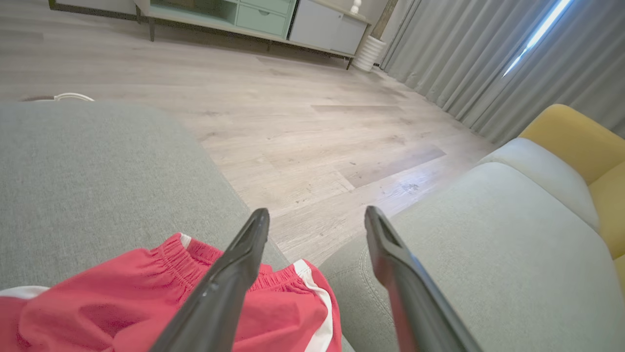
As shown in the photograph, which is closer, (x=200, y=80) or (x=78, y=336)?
(x=78, y=336)

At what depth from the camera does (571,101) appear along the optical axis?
2.178m

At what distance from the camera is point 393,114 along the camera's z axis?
2.103 meters

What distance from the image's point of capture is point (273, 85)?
63.72 inches

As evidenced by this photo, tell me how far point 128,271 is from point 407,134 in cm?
198.6

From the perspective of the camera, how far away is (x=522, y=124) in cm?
249.0

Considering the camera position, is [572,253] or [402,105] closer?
[572,253]

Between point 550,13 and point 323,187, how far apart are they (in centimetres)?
300.9

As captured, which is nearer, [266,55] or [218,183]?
[218,183]

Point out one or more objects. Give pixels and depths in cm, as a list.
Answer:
- red cloth (146, 303): 17.0 cm

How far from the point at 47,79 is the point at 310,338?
4.476 ft

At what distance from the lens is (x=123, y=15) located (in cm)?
152.0

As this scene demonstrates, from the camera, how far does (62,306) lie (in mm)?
143

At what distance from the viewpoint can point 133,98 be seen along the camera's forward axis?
98.7cm

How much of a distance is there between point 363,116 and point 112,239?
1808 mm

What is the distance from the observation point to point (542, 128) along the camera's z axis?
1.822 m

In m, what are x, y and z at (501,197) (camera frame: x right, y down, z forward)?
(0.562, 0.003, 0.702)

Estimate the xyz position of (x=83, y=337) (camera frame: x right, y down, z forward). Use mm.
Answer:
(-140, 86, 140)
